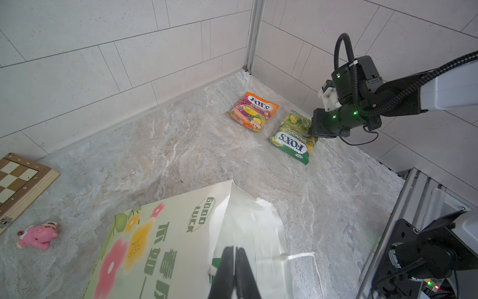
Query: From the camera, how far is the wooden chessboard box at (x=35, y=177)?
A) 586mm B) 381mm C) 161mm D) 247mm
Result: B
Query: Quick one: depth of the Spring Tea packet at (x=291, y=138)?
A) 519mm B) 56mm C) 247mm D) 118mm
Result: A
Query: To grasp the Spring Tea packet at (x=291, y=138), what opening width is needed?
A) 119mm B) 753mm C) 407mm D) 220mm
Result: A
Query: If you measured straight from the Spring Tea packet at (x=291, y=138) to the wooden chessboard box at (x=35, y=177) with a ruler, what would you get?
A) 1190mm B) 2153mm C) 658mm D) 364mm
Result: C
